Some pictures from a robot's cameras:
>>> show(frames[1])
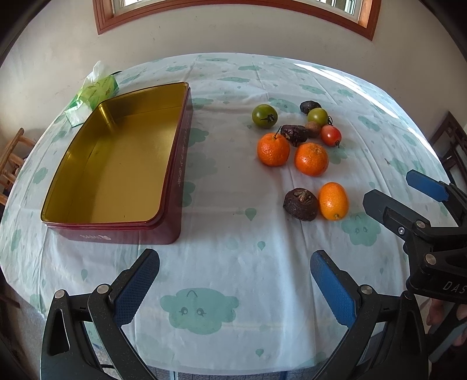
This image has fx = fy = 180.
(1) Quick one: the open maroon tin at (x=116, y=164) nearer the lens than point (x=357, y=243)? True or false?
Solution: false
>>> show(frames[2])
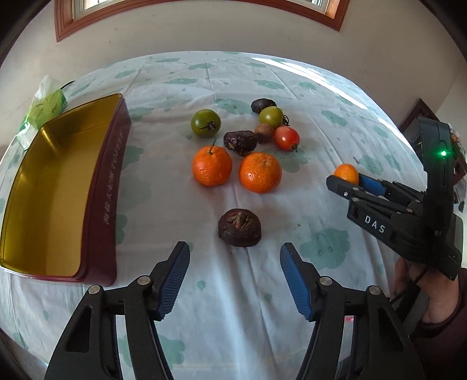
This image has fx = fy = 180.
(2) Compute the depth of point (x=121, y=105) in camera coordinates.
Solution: about 17.4 cm
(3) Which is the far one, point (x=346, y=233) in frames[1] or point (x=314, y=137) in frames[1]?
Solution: point (x=314, y=137) in frames[1]
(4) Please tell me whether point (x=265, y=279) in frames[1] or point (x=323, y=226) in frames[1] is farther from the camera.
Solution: point (x=323, y=226) in frames[1]
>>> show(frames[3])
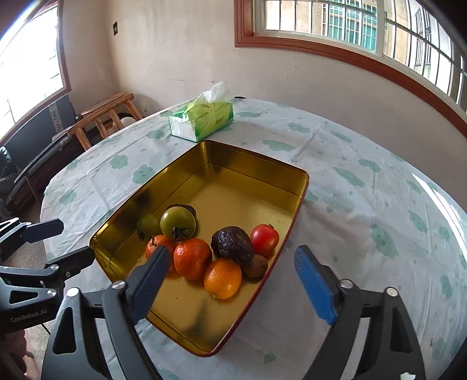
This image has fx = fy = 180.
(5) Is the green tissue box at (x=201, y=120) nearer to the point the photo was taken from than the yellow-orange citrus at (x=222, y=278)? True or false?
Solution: false
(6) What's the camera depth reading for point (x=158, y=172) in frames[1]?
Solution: about 20.2 cm
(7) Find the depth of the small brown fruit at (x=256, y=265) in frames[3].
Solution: about 16.7 cm
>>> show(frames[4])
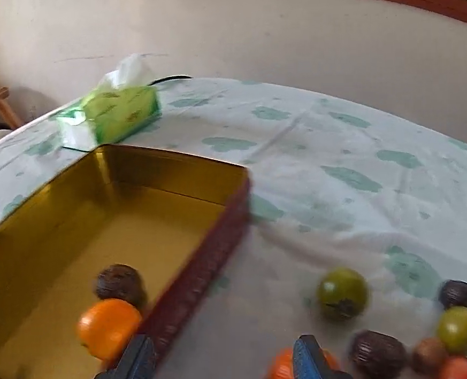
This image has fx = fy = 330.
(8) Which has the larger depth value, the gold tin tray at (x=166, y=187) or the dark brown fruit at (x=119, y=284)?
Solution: the gold tin tray
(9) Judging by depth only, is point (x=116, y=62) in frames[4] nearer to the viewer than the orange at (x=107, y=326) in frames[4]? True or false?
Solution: false
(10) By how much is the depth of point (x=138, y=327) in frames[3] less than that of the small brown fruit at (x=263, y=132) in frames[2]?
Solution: 7.5 cm
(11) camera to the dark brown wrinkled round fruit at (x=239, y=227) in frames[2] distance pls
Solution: about 14.4 cm
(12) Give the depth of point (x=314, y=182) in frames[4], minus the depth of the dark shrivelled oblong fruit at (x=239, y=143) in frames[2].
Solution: 15.7 cm
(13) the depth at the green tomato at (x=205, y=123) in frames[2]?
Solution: about 19.2 cm
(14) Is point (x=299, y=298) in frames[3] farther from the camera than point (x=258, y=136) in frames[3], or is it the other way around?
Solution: point (x=258, y=136) in frames[3]
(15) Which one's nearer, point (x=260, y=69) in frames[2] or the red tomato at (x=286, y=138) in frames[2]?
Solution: the red tomato at (x=286, y=138) in frames[2]
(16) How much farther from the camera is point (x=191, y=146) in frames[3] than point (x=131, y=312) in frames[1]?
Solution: 29.2 cm
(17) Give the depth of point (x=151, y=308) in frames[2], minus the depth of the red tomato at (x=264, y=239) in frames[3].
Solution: -12.4 cm
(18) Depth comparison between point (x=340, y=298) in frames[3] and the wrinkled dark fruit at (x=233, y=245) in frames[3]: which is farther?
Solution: the wrinkled dark fruit at (x=233, y=245) in frames[3]
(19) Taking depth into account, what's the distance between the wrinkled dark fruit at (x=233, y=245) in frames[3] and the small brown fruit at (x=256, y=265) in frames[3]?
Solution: about 3.7 cm
